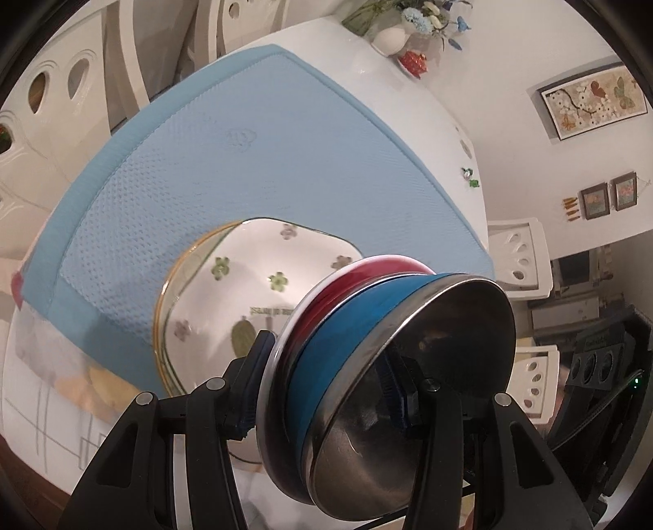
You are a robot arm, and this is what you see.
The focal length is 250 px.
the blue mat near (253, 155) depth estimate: 234 millimeters
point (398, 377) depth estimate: 83 millimeters
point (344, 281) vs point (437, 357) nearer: point (344, 281)
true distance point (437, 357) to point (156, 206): 239 millimeters
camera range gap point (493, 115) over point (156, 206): 496 millimeters
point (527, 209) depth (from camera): 963 millimeters
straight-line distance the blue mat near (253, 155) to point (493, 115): 984 millimeters
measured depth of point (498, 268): 772 millimeters
